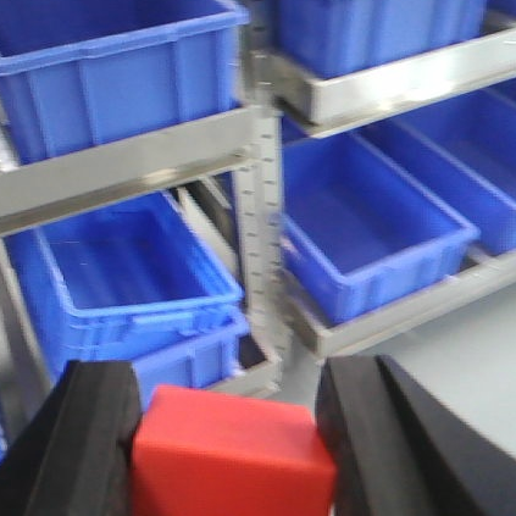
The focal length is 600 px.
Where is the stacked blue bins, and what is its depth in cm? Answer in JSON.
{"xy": [128, 278], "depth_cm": 133.9}
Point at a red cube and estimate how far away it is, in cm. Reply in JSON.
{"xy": [228, 464], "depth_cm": 9.6}
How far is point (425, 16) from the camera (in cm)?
104.9
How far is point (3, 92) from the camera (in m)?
0.797
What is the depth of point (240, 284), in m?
1.326
